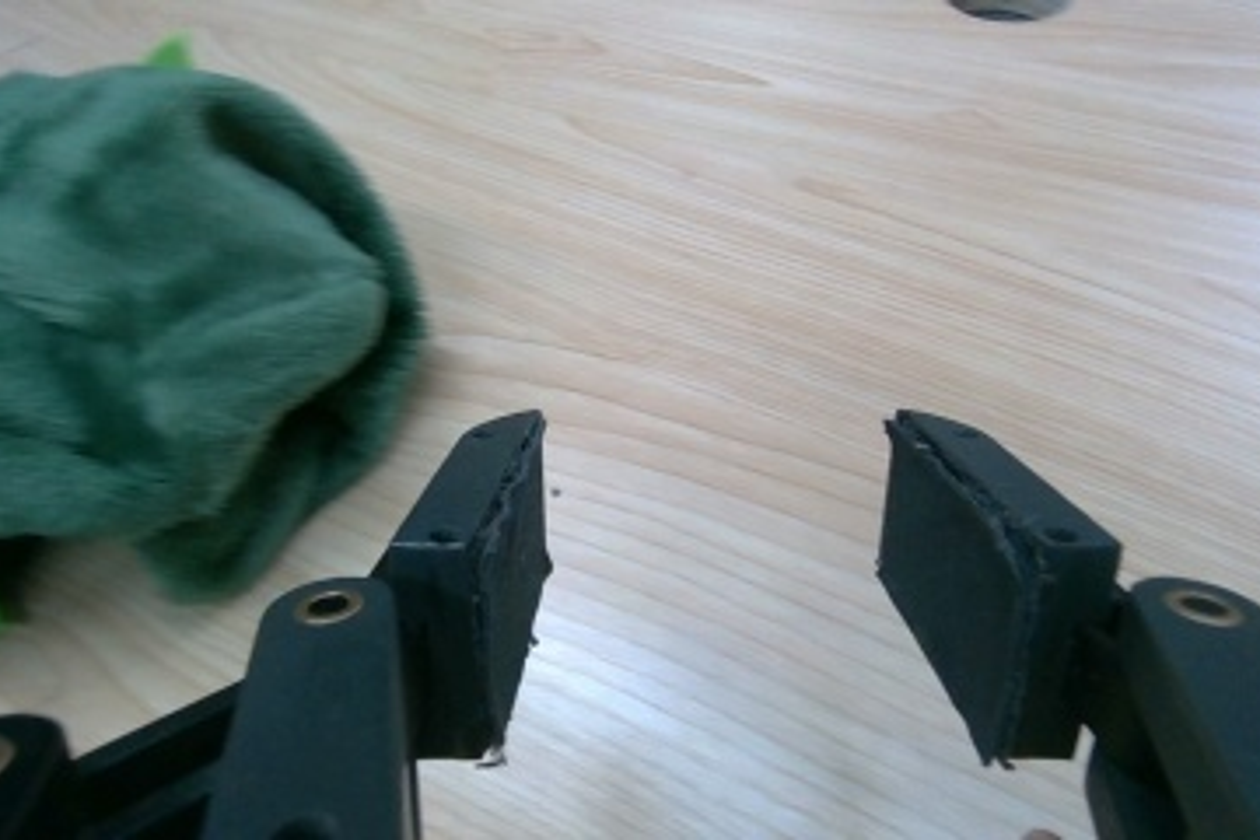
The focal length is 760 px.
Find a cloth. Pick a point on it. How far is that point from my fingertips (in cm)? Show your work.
Where the fingertips would meet: at (713, 463), depth ~ 11.2 cm
Cloth: at (166, 316), depth ~ 14.1 cm
Ahead = object depth - fingertip depth = 14.1 - 11.2 = 2.9 cm
Right of the fingertips ~ -10.0 cm
Down from the fingertips ~ -2.6 cm
Total distance = sqrt(ahead**2 + right**2 + down**2) = sqrt(2.9**2 + (-10.0)**2 + (-2.6)**2) = 10.7 cm
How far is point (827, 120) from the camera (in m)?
0.267
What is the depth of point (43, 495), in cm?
13.6
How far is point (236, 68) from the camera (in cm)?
32.7
